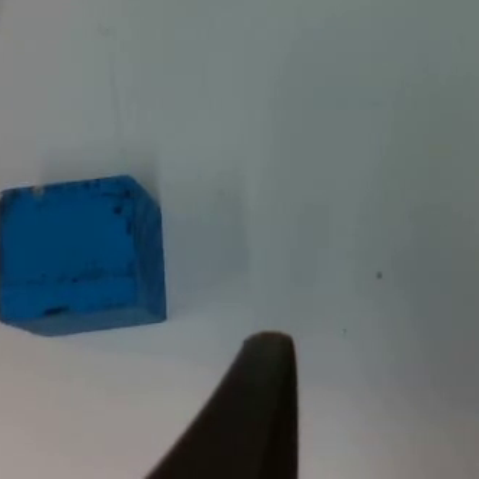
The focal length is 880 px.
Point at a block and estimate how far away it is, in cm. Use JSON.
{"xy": [81, 254], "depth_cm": 32.0}
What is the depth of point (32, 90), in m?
0.395
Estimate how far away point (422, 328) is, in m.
0.358
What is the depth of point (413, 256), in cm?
36.8
